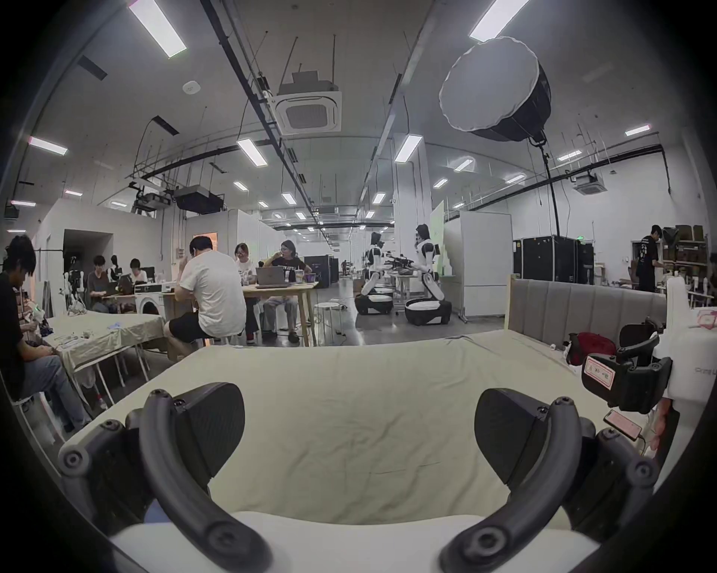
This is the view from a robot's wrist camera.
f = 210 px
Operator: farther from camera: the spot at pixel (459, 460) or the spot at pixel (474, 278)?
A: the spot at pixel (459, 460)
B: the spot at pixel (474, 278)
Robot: B
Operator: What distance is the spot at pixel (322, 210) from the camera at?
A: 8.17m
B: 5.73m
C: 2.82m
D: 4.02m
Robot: A
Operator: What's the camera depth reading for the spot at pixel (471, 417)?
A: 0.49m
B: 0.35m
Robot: A
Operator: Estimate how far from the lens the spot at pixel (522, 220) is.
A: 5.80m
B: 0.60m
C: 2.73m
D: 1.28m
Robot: A
